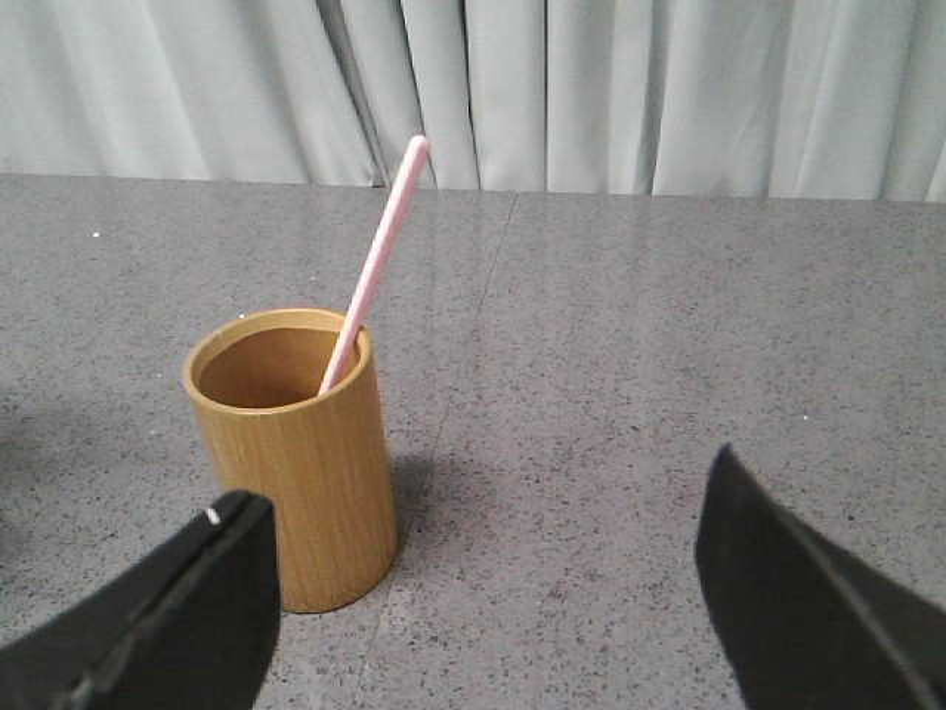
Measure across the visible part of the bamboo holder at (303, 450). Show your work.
Real size ~ 14.9 cm
Edges: (260, 313), (360, 596)
Apparent size = sqrt((360 - 260)**2 + (596 - 313)**2) = 300 px
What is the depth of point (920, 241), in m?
0.642
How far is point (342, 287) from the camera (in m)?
0.626
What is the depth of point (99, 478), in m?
0.450
